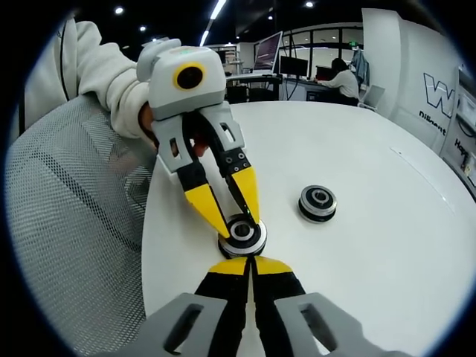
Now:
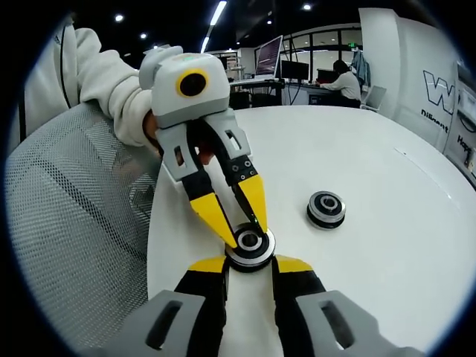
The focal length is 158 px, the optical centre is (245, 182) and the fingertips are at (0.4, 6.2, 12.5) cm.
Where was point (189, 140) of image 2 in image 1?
[184, 132]
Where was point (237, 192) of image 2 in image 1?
[231, 183]
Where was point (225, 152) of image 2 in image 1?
[220, 145]
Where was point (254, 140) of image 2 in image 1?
[249, 134]
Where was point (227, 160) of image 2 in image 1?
[221, 152]
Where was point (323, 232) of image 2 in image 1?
[314, 225]
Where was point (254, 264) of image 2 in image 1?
[245, 254]
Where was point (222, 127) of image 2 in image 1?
[217, 120]
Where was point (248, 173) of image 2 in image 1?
[241, 165]
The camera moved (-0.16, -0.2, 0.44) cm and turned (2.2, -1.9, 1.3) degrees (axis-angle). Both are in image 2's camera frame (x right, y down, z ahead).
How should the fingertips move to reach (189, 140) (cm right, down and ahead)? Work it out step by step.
In image 1: (184, 132)
Lens distortion: small
Without the rotation = (184, 132) rotated by (-2.2, 1.9, -1.3) degrees = (190, 140)
Parallax in x = 190 - 189 = 1 px, too small to triangulate
Depth by eye ≈ 13.4 cm
Right of the camera ≈ -5.1 cm
Down from the camera ≈ -3.8 cm
From the fingertips = (right, down, depth) - fingertips = (-5.1, -3.8, 13.4) - (0.4, 6.2, 12.5) = (-5.5, -10.0, 0.9) cm
Between the fingers? no
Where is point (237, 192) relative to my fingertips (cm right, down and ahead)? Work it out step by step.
In image 1: (231, 183)
Lens distortion: small
Without the rotation = (231, 183) rotated by (-2.2, 1.9, -1.3) degrees = (236, 189)
Parallax in y = 189 - 192 = -3 px, too small to triangulate
Depth by eye ≈ 13.8 cm
Right of the camera = (x - centre x) · depth / focal length = (237 - 245) · 13.8 / 158 = -0.7 cm
Down from the camera = (y - centre y) · depth / focal length = (192 - 182) · 13.8 / 158 = 0.9 cm
From the fingertips = (right, down, depth) - fingertips = (-0.7, 0.9, 13.8) - (0.4, 6.2, 12.5) = (-1.1, -5.3, 1.3) cm
Between the fingers? no
